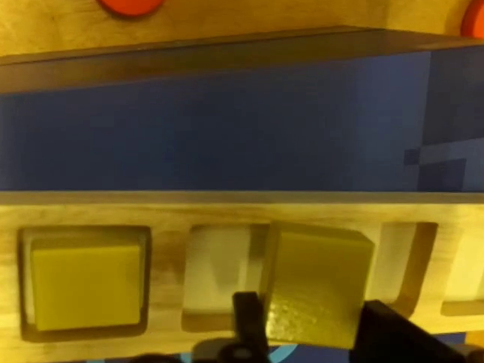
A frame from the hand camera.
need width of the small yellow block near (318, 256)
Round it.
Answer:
About 3 cm.
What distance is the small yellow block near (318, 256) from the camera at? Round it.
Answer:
About 16 cm.
